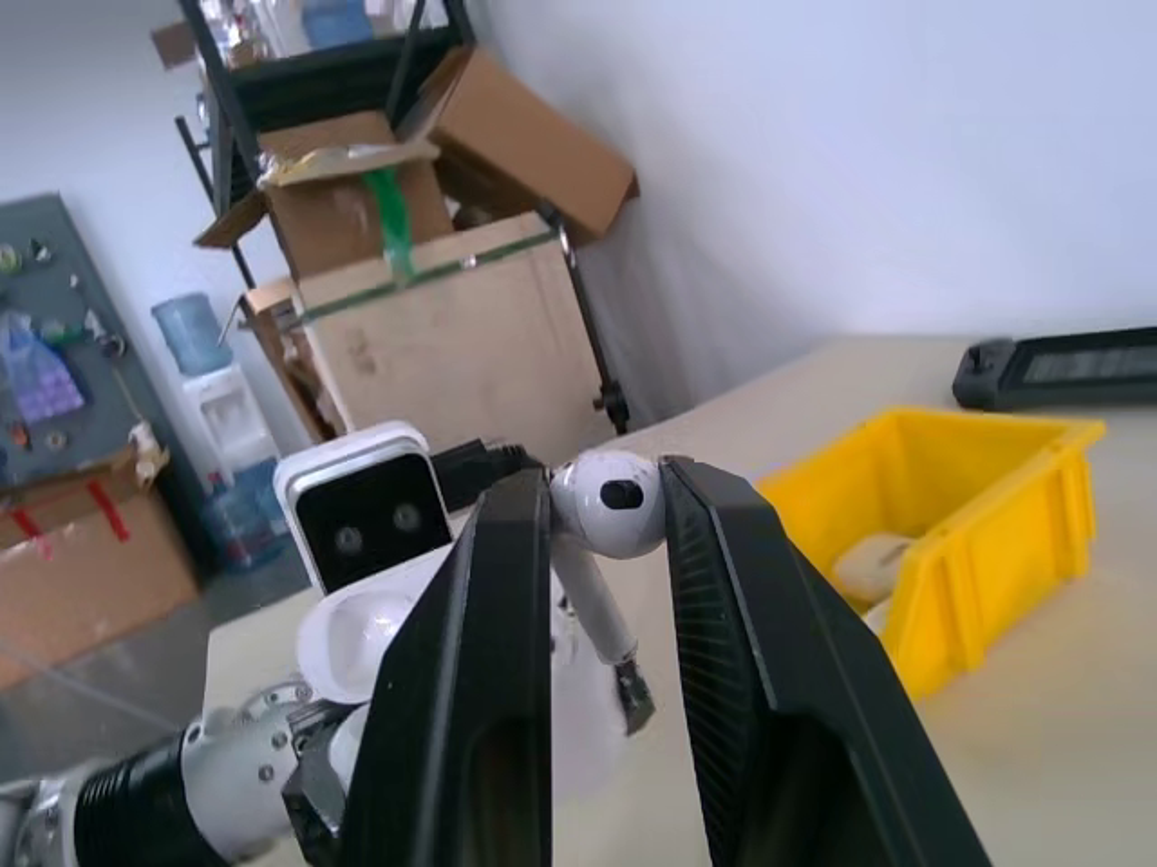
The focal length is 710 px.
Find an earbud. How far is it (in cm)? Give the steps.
Location: (608, 492)
Endpoints: (607, 452), (607, 555)
Size in the image = 555 - 452 = 103 px
Actual size ≈ 1.5 cm
Depth = focal length * actual size / size in the image = 710 * 1.5 / 103 = 10.3 cm
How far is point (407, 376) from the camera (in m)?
1.069
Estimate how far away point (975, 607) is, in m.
0.330
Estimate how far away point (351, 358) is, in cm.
103.7
